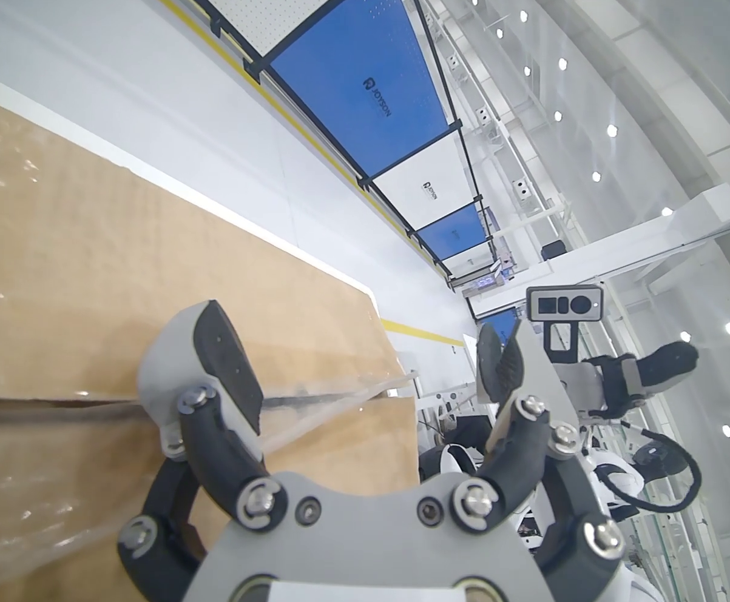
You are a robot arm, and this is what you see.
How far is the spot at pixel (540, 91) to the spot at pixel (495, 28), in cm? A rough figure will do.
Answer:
169 centimeters
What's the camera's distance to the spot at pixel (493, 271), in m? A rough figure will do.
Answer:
5.63 meters
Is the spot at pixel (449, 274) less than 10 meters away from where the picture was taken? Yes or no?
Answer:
Yes
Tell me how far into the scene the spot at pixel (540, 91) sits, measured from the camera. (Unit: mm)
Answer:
6350 millimeters
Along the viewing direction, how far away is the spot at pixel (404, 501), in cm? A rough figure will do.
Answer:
6 centimeters
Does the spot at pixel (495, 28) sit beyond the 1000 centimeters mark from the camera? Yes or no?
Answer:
No
